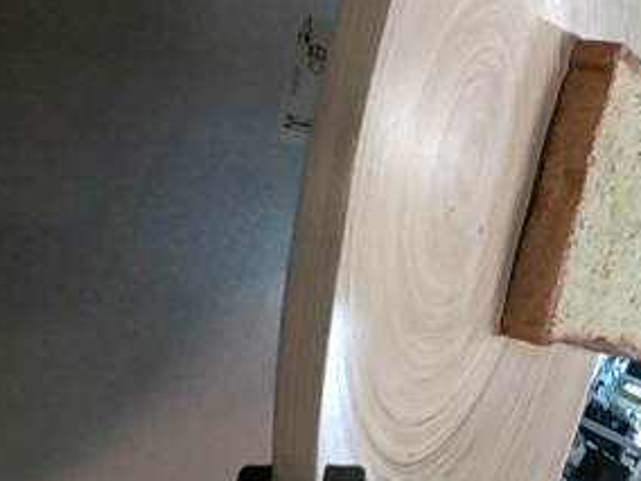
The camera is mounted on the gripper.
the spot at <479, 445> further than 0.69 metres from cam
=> no
